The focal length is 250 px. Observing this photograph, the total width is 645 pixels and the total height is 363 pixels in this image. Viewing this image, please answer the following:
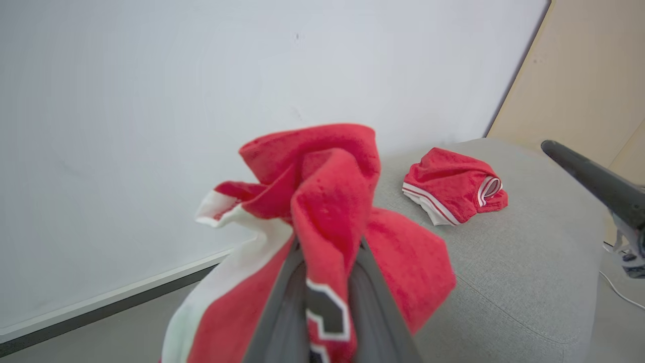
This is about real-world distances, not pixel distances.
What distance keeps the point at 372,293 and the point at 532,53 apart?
163.3 centimetres

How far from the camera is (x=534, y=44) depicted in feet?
3.701

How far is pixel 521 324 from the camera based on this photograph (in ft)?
1.092

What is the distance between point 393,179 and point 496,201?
0.677 feet

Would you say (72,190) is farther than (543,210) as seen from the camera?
No

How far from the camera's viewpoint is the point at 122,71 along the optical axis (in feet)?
1.151

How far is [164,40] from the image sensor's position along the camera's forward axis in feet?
1.195

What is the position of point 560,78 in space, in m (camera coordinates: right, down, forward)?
(1.103, -0.526, 1.077)

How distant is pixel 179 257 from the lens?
0.577 m

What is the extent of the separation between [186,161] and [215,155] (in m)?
0.057

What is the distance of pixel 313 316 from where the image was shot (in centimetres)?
6.2

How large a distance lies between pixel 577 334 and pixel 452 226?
224 mm

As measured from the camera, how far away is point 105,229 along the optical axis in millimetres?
442

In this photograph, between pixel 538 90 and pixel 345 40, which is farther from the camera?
pixel 538 90

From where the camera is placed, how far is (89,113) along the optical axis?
0.351 meters

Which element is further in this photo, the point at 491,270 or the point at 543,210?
the point at 543,210

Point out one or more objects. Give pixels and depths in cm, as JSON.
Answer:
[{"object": "red garment", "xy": [322, 201], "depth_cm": 7.6}]

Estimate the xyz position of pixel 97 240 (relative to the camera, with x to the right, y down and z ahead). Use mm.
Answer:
(-421, 91, 443)
